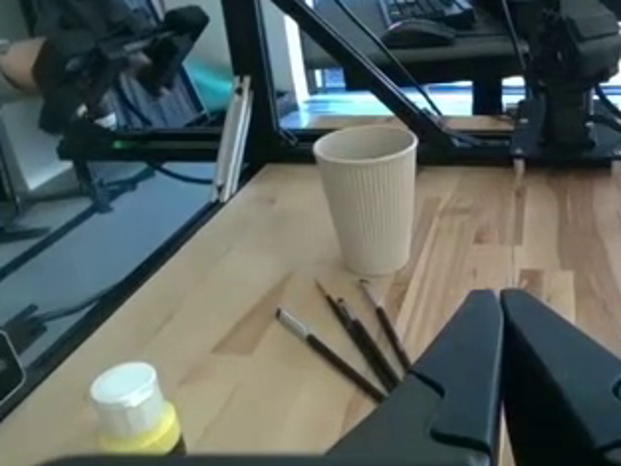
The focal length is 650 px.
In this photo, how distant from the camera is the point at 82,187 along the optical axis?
3105 mm

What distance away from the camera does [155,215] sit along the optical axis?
9.077 ft

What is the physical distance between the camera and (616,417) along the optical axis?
5.9 centimetres

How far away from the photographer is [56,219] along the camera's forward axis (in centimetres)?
284.1

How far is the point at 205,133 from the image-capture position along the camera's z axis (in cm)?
86.4

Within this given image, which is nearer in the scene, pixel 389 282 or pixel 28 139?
pixel 389 282

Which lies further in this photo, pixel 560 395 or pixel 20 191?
pixel 20 191

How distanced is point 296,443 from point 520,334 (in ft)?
1.078

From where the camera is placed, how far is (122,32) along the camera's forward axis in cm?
61.1

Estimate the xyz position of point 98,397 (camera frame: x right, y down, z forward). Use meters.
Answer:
(-0.086, 0.069, 0.300)

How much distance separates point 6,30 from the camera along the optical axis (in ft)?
9.289

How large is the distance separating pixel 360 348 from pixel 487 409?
1.310 ft

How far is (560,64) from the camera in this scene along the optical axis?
63.0cm

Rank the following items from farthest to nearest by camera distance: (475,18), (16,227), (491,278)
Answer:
(16,227) → (475,18) → (491,278)

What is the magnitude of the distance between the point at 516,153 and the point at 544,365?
0.647 m

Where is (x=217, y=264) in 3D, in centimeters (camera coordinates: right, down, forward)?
(-7.7, 2.7, 59.5)

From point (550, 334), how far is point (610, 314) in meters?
0.411

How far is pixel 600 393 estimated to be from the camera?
6.4 cm

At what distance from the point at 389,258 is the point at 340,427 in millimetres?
175

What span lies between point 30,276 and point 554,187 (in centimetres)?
215.6

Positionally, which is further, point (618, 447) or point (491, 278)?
point (491, 278)

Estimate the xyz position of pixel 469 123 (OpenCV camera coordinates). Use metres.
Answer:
(0.211, -0.145, 0.828)

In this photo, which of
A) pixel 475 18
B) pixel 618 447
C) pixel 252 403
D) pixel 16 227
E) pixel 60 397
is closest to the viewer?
pixel 618 447
